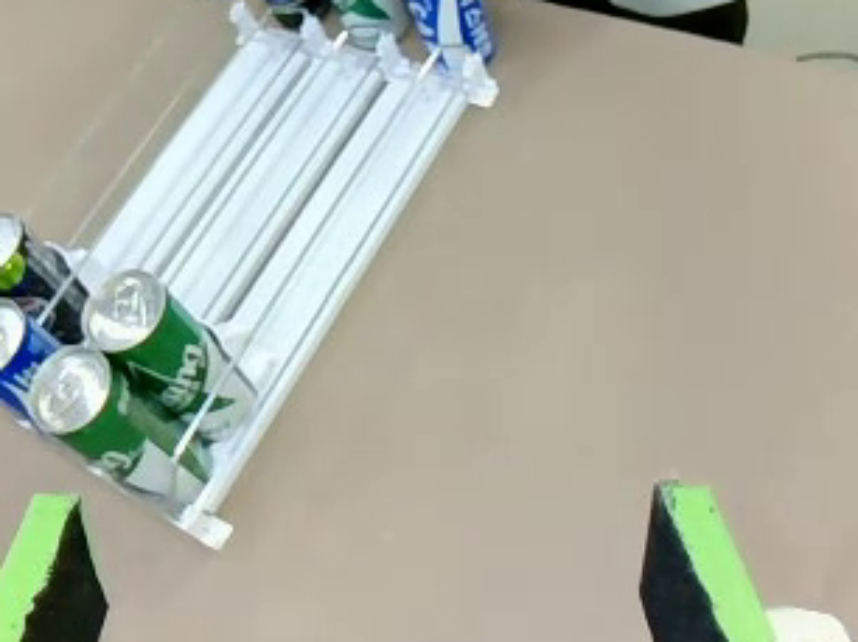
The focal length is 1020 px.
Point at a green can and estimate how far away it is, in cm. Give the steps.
Location: (178, 363)
Endpoints: (137, 389), (201, 325)
Span in pixels = sqrt((201 - 137)**2 + (389 - 325)**2) = 91 px
Real span ~ 5.1 cm
Depth = focal length * real span / span in pixels = 1020 * 5.1 / 91 = 57.2 cm
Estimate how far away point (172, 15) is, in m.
0.907
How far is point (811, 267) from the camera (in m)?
0.593
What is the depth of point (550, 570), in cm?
53.8
